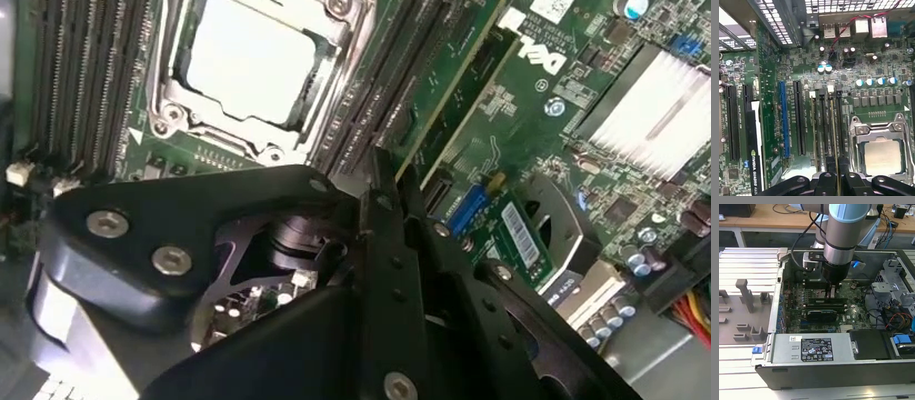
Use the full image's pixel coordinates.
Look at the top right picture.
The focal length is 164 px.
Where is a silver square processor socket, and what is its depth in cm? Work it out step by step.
Location: (883, 154)
Edge pixels: (864, 157), (900, 155)
Apparent size = sqrt((900 - 864)^2 + (157 - 155)^2) = 36 px
True size: about 4.3 cm
Depth = focal length * true size / apparent size = 164 * 4.3 / 36 = 19.6 cm
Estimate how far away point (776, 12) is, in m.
0.127
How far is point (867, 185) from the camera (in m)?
0.098
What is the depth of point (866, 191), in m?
0.087
